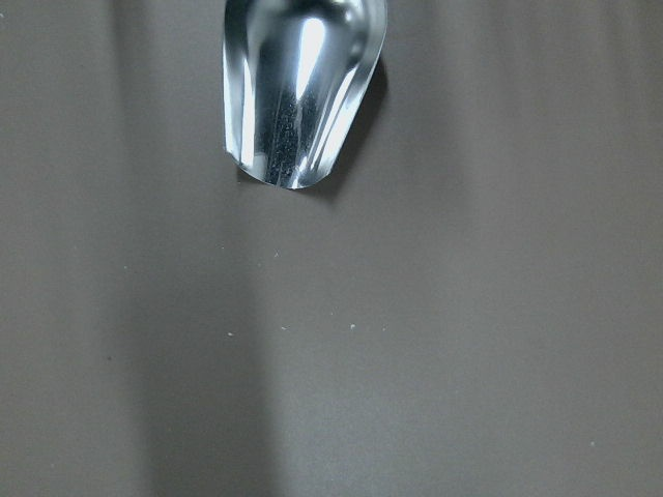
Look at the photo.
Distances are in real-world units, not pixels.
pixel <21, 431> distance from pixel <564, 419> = 0.365 metres
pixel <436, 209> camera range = 0.320 metres
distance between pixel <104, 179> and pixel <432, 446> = 0.283 metres
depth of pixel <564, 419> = 0.320 metres
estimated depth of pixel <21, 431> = 0.321 metres
